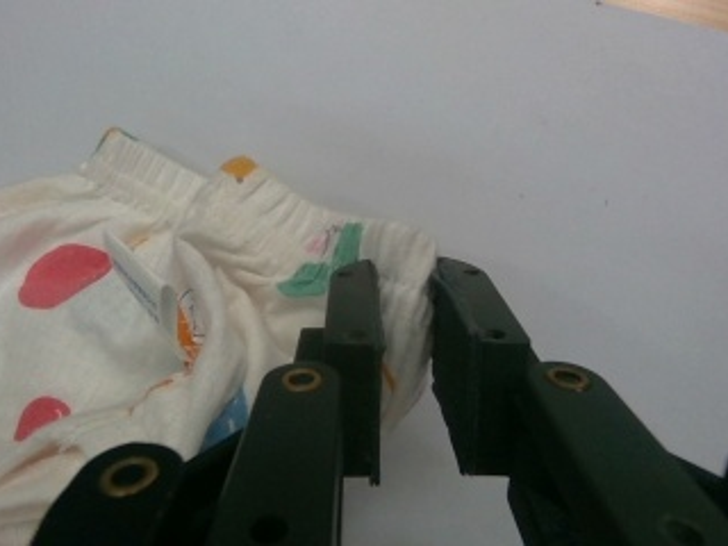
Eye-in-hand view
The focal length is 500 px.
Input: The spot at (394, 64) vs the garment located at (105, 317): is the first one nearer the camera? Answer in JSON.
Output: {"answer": false}
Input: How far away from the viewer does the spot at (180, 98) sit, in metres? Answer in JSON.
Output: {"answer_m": 0.208}
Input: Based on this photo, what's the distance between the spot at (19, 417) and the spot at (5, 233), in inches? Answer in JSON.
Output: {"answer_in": 2.8}
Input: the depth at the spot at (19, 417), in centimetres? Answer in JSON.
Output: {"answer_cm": 12.1}
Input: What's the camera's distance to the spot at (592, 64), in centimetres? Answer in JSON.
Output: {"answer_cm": 21.4}
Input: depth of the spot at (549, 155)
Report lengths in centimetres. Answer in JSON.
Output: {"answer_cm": 19.0}
